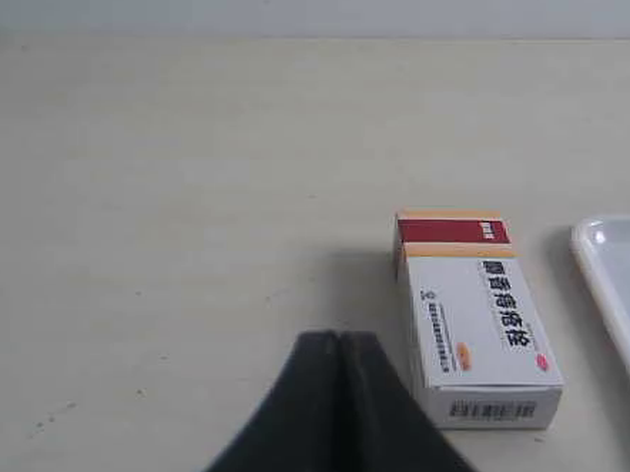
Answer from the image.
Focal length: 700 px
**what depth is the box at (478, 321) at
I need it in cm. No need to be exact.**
33 cm

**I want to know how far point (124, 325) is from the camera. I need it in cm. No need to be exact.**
37 cm

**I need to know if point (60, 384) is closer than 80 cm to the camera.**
yep

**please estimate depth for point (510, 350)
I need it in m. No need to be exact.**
0.32 m

